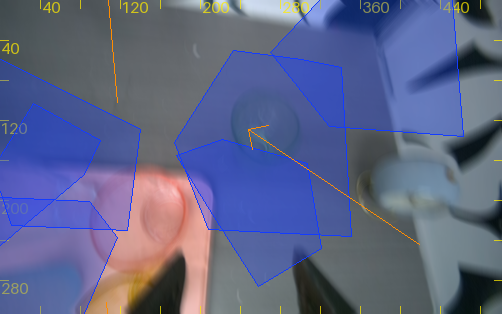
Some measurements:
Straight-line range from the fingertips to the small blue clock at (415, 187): 25.5 centimetres.
